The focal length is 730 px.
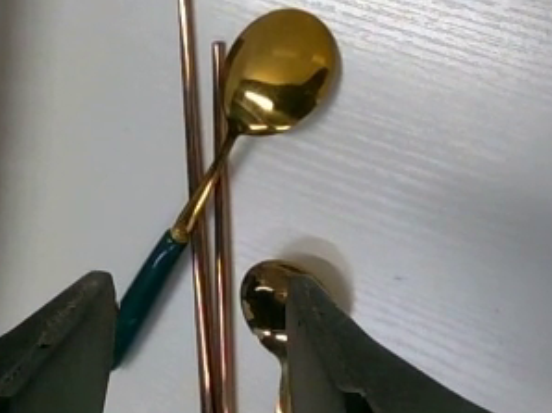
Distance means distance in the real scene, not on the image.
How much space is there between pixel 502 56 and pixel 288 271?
0.103 meters

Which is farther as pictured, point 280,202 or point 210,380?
point 210,380

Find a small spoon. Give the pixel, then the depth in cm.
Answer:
[263, 313], 27.1 cm

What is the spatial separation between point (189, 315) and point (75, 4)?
14.2cm

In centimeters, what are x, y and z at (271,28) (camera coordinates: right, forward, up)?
(-0.2, 26.0, 6.4)

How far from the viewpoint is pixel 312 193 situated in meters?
0.270

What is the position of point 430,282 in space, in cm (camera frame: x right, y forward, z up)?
(5.3, 25.6, -2.6)

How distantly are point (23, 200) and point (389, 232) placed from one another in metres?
0.184

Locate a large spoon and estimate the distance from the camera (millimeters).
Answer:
(280, 69), 257 millimeters

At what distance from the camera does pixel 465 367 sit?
0.256 m

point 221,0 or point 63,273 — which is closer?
point 221,0

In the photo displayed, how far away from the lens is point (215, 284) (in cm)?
29.8

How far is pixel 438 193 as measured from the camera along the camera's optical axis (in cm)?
24.8

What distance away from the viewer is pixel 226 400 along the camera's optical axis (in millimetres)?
308

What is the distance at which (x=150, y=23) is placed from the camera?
0.948 ft

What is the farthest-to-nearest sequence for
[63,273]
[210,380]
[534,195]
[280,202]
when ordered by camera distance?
[63,273] > [210,380] > [280,202] > [534,195]

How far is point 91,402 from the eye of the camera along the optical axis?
0.405ft

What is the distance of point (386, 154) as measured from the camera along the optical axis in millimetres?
254
